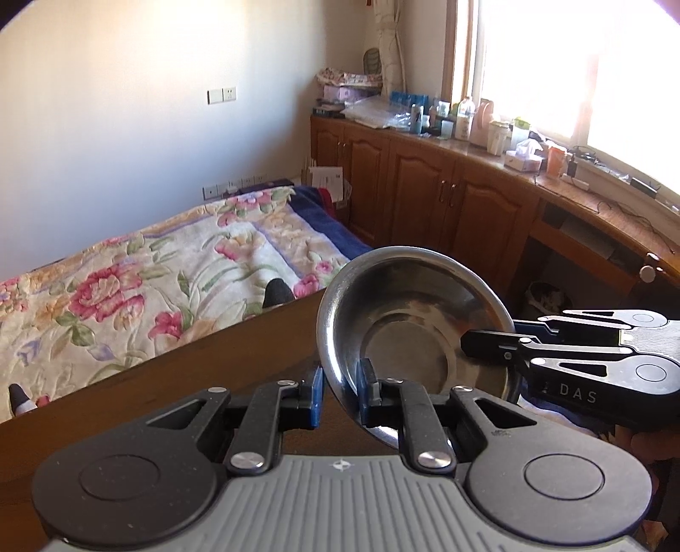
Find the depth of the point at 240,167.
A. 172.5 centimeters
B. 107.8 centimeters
A

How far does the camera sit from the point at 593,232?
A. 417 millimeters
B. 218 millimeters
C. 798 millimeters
C

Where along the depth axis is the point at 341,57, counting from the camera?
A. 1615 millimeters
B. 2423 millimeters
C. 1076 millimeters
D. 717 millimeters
A

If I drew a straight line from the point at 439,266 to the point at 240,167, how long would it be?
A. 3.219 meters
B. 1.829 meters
B

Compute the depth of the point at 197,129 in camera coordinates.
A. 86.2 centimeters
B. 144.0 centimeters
B

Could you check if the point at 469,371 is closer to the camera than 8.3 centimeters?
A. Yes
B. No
B

